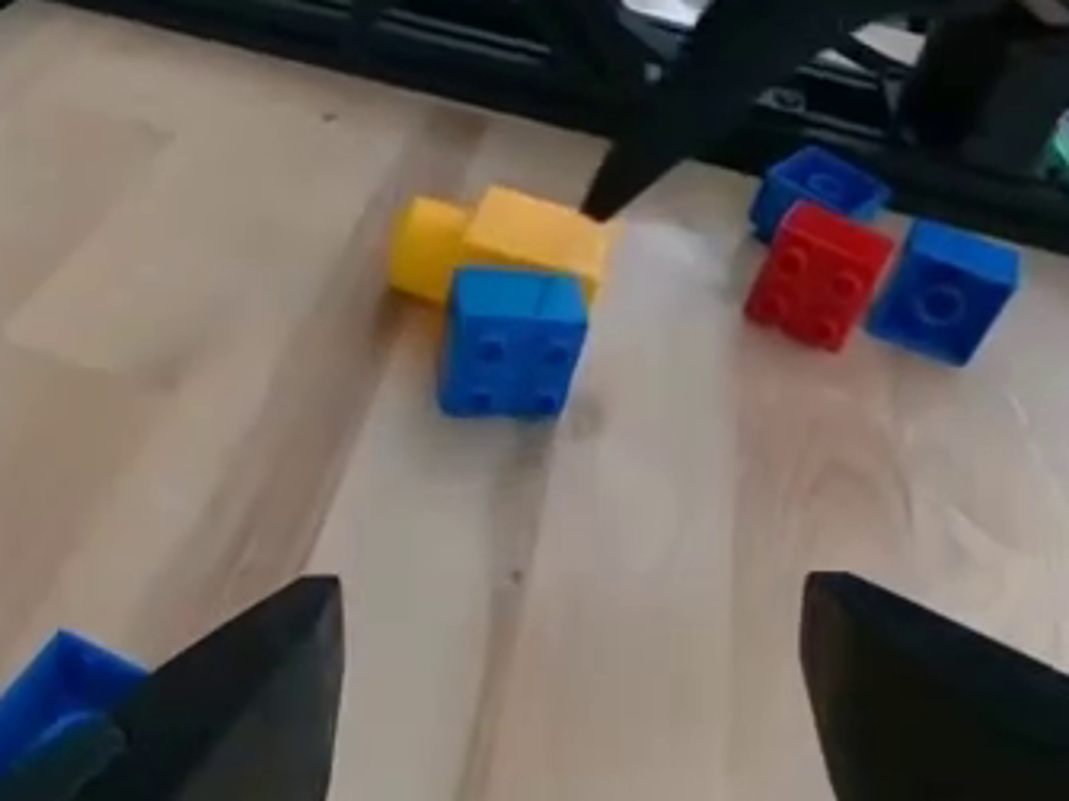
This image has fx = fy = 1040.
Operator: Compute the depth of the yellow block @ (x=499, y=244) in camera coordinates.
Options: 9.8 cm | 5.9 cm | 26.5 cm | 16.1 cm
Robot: 26.5 cm
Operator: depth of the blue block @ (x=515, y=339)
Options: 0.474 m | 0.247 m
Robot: 0.247 m
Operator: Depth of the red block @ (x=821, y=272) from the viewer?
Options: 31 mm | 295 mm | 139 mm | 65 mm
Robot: 295 mm
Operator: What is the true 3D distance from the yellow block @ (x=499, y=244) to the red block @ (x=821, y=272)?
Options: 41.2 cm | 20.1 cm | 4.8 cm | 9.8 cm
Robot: 9.8 cm
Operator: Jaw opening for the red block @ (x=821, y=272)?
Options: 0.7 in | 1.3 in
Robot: 1.3 in
